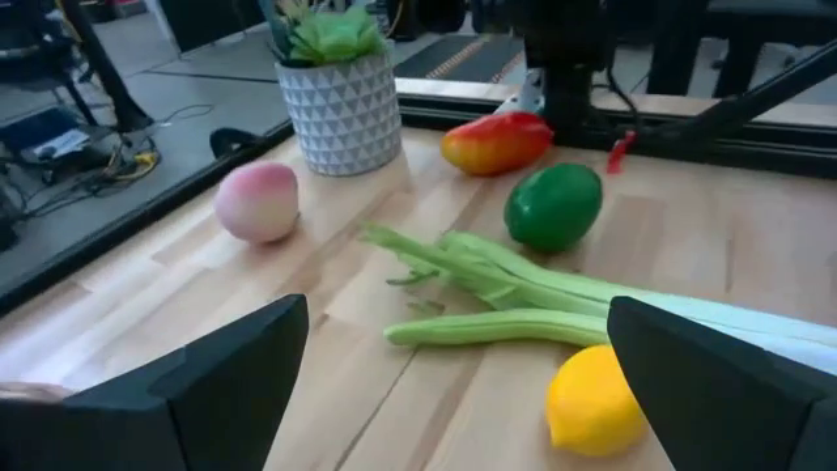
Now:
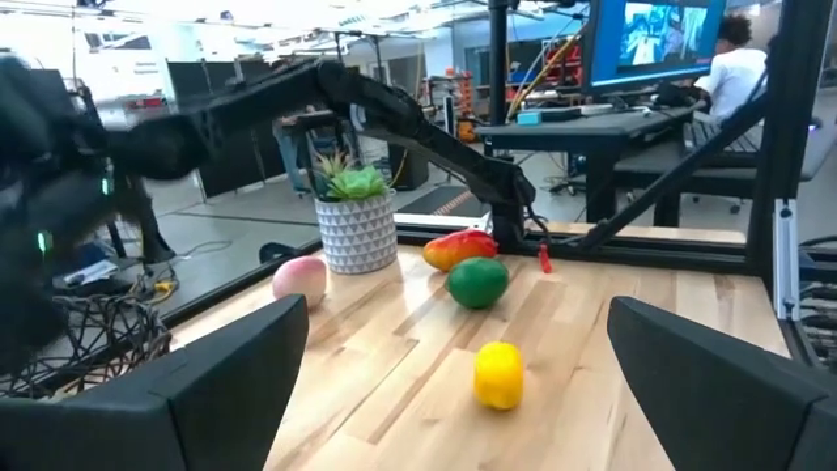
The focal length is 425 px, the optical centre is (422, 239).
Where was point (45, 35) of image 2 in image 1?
out of view
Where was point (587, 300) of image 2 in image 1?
[705, 236]
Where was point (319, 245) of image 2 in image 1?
[292, 131]
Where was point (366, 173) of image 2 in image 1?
[352, 18]
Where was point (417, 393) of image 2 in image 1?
[449, 424]
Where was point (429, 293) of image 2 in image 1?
[454, 214]
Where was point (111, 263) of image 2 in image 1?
[82, 133]
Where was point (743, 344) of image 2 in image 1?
on the gripper
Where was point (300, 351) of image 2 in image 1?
on the gripper
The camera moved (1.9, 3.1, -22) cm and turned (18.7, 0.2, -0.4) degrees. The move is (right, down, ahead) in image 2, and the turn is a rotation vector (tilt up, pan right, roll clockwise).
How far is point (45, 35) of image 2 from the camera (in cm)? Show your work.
Match in image 1: out of view, so can't triangulate
Estimated depth ≈ 404.3 cm
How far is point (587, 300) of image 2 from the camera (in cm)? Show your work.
Match in image 1: (705, 236)
Lens distortion: small
With the camera's turn undone = (705, 236) rotated by (-18.7, -0.2, 0.4) degrees = (718, 381)
Shift in x = 718 − 587 = 131 px
Pixels from centre = 718 − 422 = 296 px
Depth = (focal length × move right − pixels from centre × move ahead) ÷ shift = (425 × 1.9 − 296 × (-22)) ÷ 131 = (807.5 − (-6512)) ÷ 131 = 7319.5 ÷ 131 = 55.9 cm
